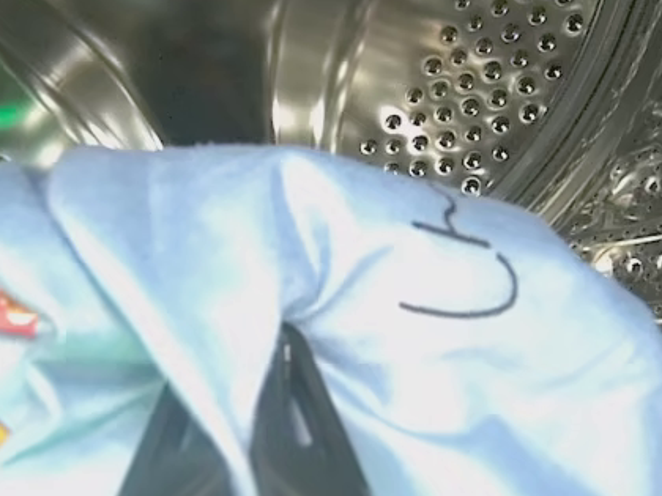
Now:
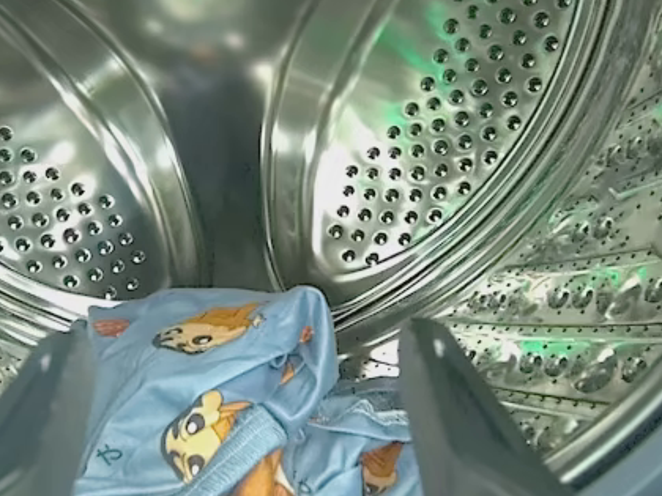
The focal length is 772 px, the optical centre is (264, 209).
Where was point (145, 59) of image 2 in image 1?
[114, 39]
